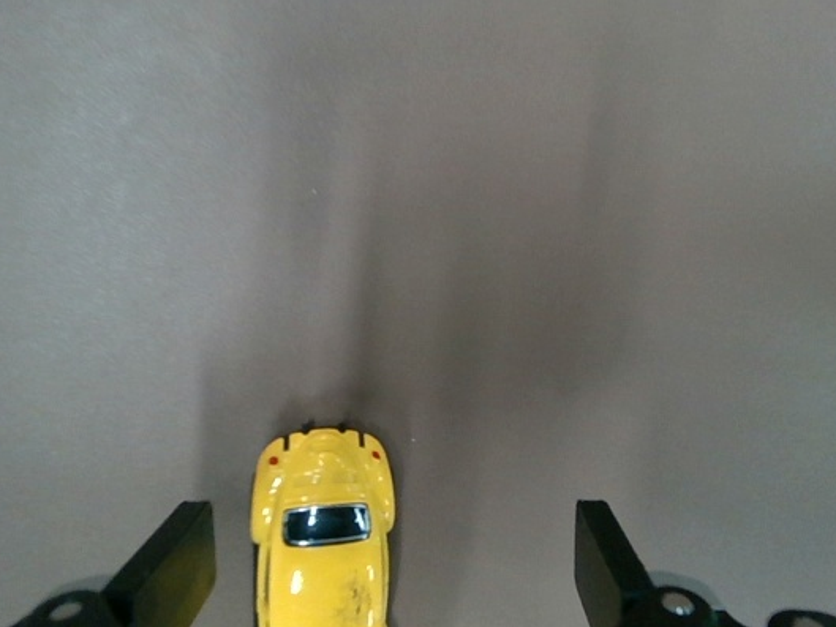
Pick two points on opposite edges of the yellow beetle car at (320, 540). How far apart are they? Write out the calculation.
Actual size ≈ 4.1 cm
Edges: (253, 540), (386, 540)
Size in the image = 386 - 253 = 133 px
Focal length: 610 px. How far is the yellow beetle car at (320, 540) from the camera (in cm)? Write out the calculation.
Depth = focal length * actual size / size in the image = 610 * 4.1 / 133 = 18.8 cm
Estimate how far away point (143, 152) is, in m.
0.187
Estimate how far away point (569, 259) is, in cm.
22.2
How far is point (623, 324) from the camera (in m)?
0.231
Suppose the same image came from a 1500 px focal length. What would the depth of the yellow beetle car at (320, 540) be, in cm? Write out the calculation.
Depth = focal length * actual size / size in the image = 1500 * 4.1 / 133 = 46.2 cm
